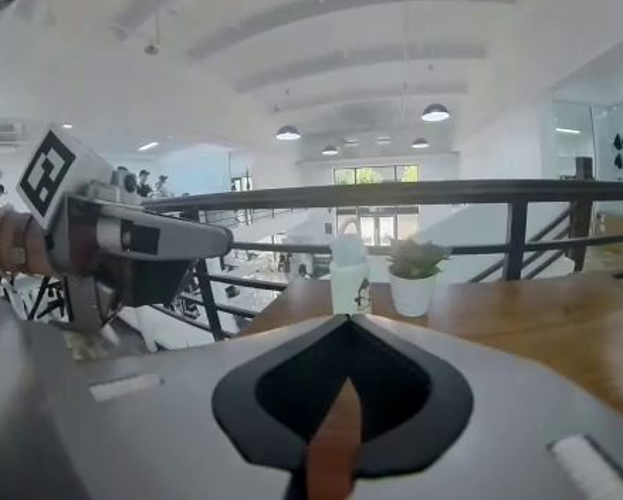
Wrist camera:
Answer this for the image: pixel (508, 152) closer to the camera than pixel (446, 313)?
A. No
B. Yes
A.

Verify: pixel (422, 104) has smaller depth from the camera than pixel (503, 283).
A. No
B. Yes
A.

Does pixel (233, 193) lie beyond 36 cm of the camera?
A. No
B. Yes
B.

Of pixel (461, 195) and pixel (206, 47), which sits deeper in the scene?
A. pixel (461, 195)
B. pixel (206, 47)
B.

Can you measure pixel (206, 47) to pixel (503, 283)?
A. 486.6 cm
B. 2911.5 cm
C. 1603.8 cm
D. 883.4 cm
A.

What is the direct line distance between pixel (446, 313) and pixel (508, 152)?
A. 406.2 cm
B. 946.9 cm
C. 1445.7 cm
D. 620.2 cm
A.

